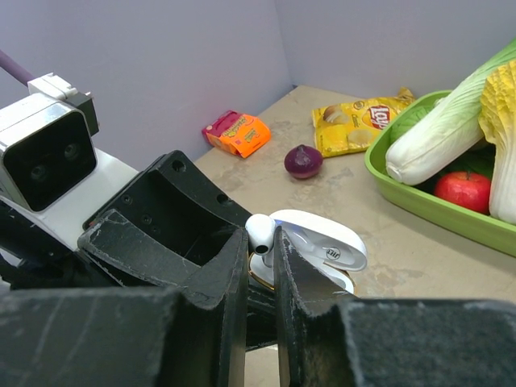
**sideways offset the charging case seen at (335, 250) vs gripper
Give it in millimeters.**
right: 35 mm

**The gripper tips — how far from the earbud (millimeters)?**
13 mm

